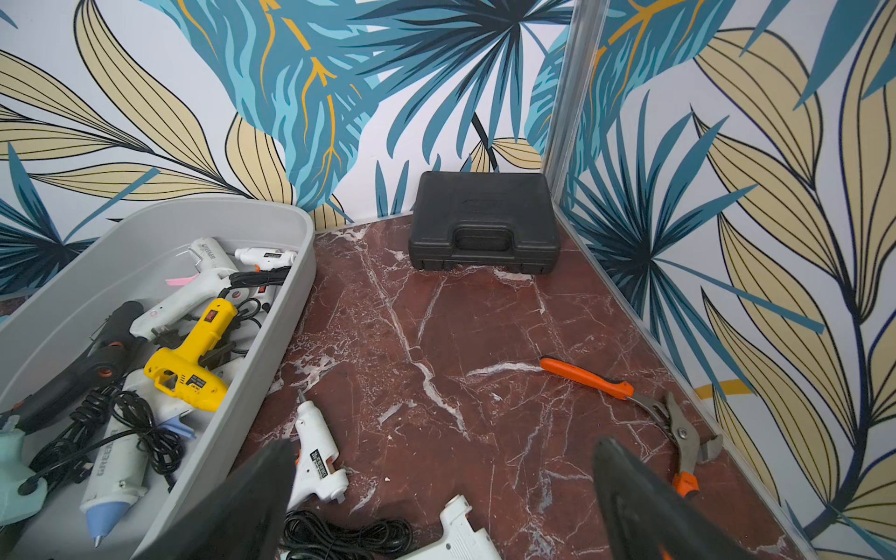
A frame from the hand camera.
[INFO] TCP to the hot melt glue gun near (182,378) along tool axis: 210 millimetres.
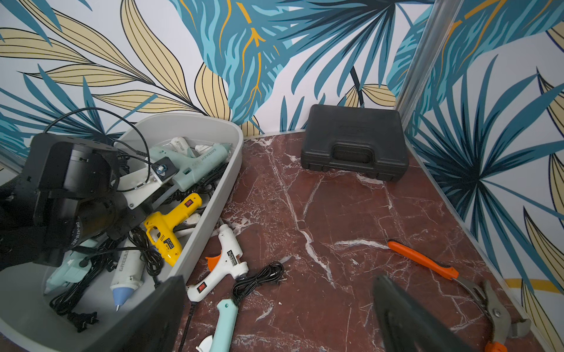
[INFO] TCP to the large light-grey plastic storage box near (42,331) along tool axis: 100 millimetres.
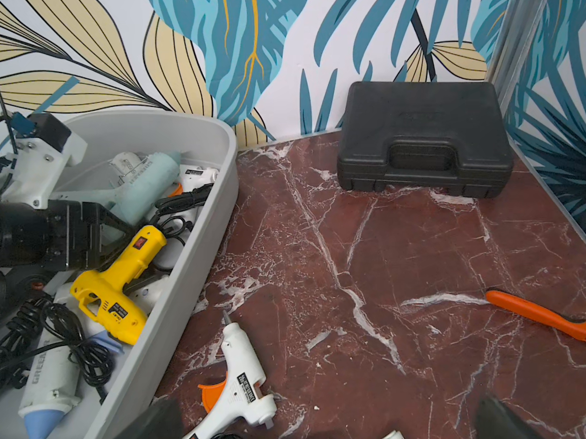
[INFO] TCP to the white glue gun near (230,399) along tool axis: 151 millimetres.
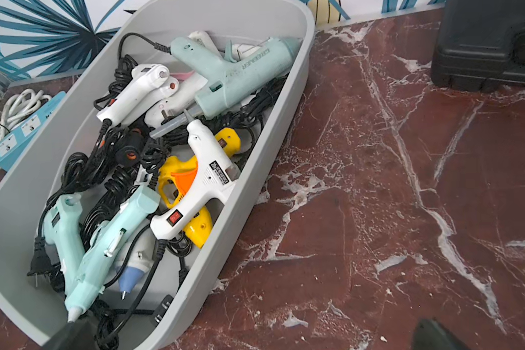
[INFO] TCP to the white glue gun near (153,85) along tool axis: 382 millimetres.
